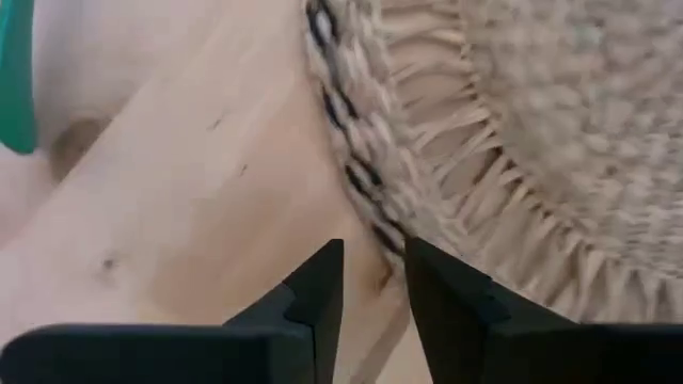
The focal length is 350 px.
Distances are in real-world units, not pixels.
est. distance point <666, 175> to point <32, 43> = 25.8 cm
depth excess of point <358, 41> over point <188, 364> = 10.3 cm
sensor-to-point <666, 175> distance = 15.5 cm
distance camera to point <449, 198> = 13.6 cm
est. distance point <358, 41> to point <449, 198> = 7.3 cm
distance point <188, 364> to point <469, 35> = 15.7 cm
